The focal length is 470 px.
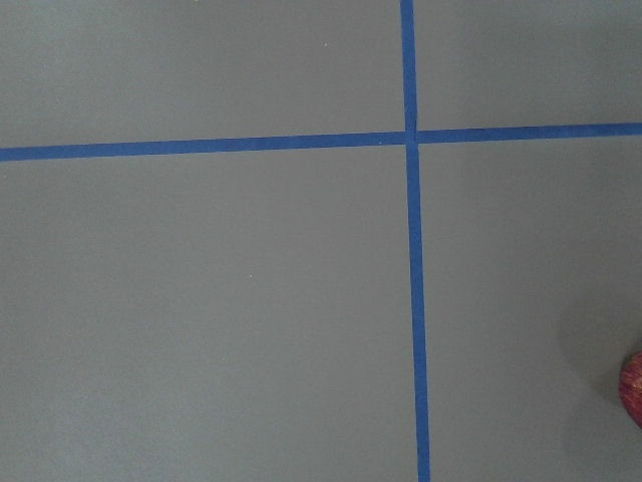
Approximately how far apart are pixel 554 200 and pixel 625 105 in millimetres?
89

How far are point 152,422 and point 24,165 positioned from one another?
0.225 metres

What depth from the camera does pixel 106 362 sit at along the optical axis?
0.369 m

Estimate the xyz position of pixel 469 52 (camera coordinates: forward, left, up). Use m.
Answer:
(0.351, -0.112, 0.144)

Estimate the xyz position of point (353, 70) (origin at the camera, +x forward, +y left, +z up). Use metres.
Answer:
(0.353, -0.025, 0.130)

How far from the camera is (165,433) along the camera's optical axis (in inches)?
14.65

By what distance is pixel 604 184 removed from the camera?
1.172 feet

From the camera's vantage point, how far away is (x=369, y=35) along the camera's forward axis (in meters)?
0.351

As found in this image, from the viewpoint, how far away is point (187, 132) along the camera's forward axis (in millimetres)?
356

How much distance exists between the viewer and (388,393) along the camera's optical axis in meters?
0.369

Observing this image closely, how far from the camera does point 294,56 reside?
0.352 m

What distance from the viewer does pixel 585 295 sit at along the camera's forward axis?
1.190 ft

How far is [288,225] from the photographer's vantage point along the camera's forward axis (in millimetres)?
361

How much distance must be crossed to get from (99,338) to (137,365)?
36mm

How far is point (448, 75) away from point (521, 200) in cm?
11.0

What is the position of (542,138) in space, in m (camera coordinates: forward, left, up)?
(0.355, -0.169, 0.080)

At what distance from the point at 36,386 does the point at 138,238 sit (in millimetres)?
146

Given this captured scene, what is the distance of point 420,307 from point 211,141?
0.681 ft
